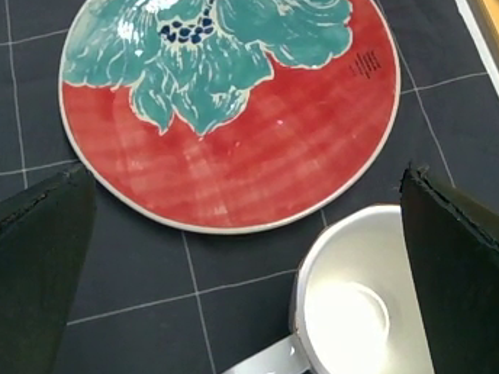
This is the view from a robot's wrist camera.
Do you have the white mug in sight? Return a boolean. True
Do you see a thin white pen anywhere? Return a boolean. False
